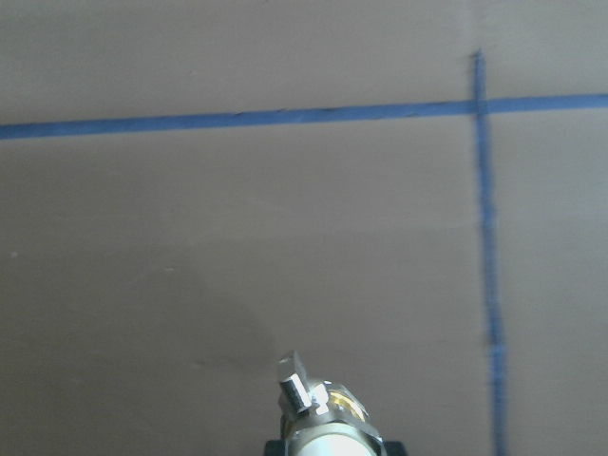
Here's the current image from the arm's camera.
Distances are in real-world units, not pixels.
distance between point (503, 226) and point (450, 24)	14.9 cm
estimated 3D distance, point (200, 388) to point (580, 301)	26.4 cm
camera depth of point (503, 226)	30.5 cm
